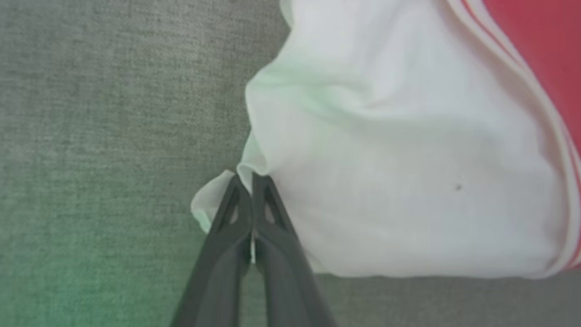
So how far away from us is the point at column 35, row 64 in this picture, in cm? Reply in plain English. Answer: The depth of the point at column 35, row 64 is 7.1 cm.
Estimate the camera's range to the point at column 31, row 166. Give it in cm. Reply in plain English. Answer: Measured from the camera, the point at column 31, row 166 is 7.4 cm away.
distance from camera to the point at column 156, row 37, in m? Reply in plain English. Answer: From the lens, the point at column 156, row 37 is about 0.079 m away.
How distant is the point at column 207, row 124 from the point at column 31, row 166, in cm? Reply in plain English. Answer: The distance separating the point at column 31, row 166 and the point at column 207, row 124 is roughly 4.7 cm.
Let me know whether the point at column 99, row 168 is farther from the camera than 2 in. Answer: yes
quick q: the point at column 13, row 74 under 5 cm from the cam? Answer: no
